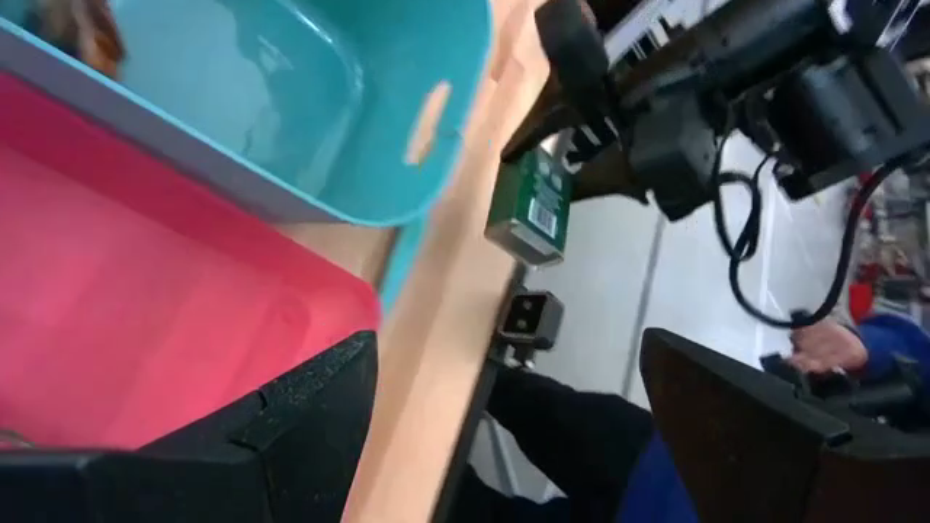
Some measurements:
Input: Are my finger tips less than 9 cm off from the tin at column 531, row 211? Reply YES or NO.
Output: NO
